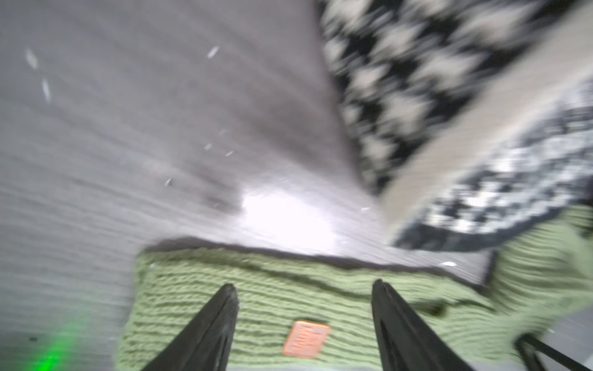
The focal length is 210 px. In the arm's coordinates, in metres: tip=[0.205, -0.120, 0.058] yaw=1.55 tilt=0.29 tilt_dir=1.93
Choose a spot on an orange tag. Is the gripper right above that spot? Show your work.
Orange tag: pixel (306, 339)
Spot straight below the gripper: (282, 235)
Gap right in the image ~ 0.016 m
Gap up in the image ~ -0.093 m
Image right, in the arm's axes = (cos(yaw), sin(yaw)) = (cos(1.55), sin(1.55)) = (0.021, 1.000)
Image up, in the arm's axes = (-sin(yaw), cos(yaw)) = (-1.000, 0.021)
Move = gap right * image right + gap up * image up = 0.016 * (0.021, 1.000) + (-0.093) * (-1.000, 0.021) = (0.093, 0.014) m
Goal = tip + move = (0.205, -0.120) + (0.093, 0.014) = (0.298, -0.106) m
Distance to move = sqrt(0.093**2 + 0.014**2) = 0.094 m
Lined up (within 0.02 m)? 0.094 >= 0.02, so no
